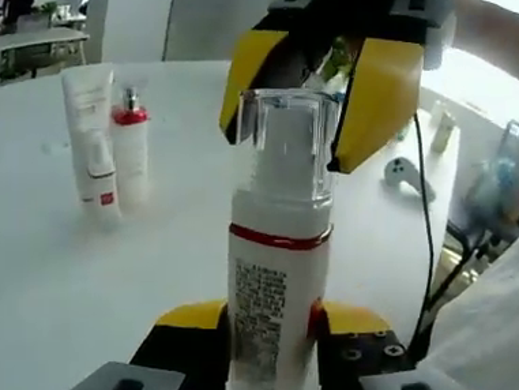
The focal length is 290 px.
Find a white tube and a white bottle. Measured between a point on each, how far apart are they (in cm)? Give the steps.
White tube: at (86, 85), depth ≈ 23.3 cm
White bottle: at (281, 207), depth ≈ 7.8 cm
Difference across the image ≈ 21.5 cm
Depth difference = 23.3 − 7.8 = 15.5 cm
Distance = √(difference across the image² + depth difference²) = √(21.5² + 15.5²) = 26.5 cm
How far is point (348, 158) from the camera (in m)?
0.078
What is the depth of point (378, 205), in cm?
50.0
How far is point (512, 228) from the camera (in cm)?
107.2
